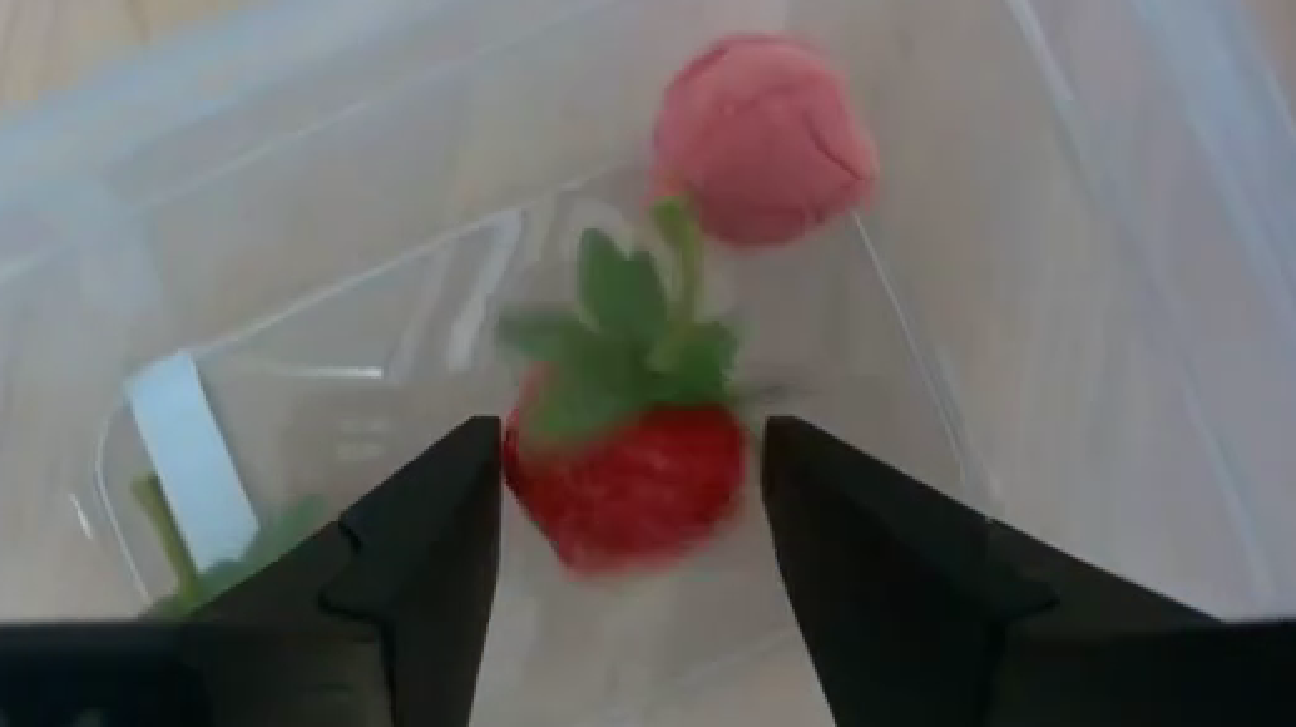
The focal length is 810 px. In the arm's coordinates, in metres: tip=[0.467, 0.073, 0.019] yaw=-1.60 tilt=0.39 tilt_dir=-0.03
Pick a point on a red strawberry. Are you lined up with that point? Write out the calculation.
Red strawberry: at (620, 482)
Where the gripper would land: (640, 460)
Offset right in the picture: about -0.003 m
Offset up in the picture: about -0.003 m
Picture right, in the arm's axes = (cos(yaw), sin(yaw)) = (cos(-1.60), sin(-1.60)) = (-0.029, -1.000)
Picture up, in the arm's axes = (-sin(yaw), cos(yaw)) = (1.000, -0.029)
Move = offset right * picture right + offset up * picture up = -0.003 * (-0.029, -1.000) + (-0.003) * (1.000, -0.029) = (-0.003, 0.003) m
New position = tip + move = (0.467, 0.073) + (-0.003, 0.003) = (0.464, 0.076) m
Length of the move = sqrt((-0.003)^2 + 0.003^2) = 0.004 m
Lined up (within 0.02 m)? 0.004 < 0.02, so yes
